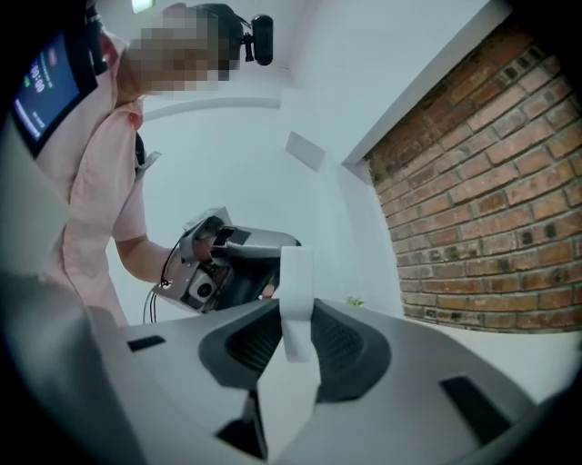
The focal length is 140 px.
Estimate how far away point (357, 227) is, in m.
0.55
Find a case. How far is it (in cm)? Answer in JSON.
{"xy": [297, 281], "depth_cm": 9.9}
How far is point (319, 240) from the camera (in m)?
0.65
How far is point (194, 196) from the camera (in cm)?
56.7
